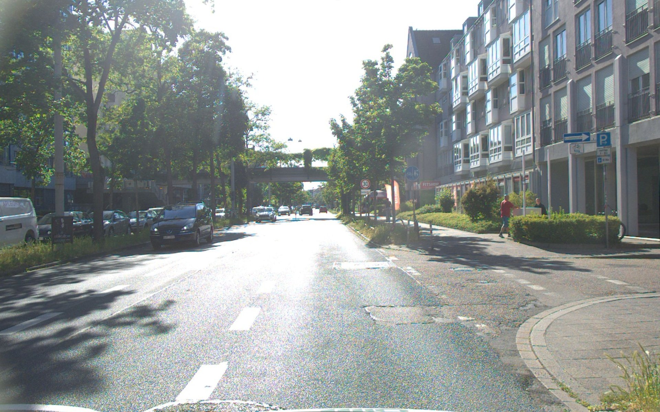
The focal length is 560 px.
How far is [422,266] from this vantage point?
42.1 ft

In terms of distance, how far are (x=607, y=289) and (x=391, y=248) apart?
10.8 metres

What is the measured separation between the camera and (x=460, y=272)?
11.6 metres

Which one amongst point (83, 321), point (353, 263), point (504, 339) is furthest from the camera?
point (353, 263)

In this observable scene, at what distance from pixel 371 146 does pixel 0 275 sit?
1857cm

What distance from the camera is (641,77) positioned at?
20.0m

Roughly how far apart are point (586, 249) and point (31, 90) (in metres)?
17.4

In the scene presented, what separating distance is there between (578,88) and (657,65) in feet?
19.1

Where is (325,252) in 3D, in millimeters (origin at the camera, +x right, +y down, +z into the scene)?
(-316, 1533, 17936)

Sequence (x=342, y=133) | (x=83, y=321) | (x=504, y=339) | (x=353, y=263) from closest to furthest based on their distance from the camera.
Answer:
(x=504, y=339) → (x=83, y=321) → (x=353, y=263) → (x=342, y=133)

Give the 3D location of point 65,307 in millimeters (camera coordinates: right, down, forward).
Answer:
(-4197, 1552, 8629)

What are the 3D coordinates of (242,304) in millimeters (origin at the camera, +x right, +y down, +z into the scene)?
(-1406, 1463, 8368)

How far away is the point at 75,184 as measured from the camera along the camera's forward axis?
75.2m

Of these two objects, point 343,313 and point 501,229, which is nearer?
point 343,313

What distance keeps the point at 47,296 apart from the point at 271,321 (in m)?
4.96

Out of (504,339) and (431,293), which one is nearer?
(504,339)

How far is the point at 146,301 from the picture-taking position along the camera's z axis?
28.5 ft

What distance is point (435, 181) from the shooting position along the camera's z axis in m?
56.4

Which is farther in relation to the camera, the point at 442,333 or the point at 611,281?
the point at 611,281

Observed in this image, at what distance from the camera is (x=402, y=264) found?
13383 mm

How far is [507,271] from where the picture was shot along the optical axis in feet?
38.7

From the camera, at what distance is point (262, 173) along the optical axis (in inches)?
2806

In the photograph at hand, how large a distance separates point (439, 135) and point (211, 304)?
179 ft
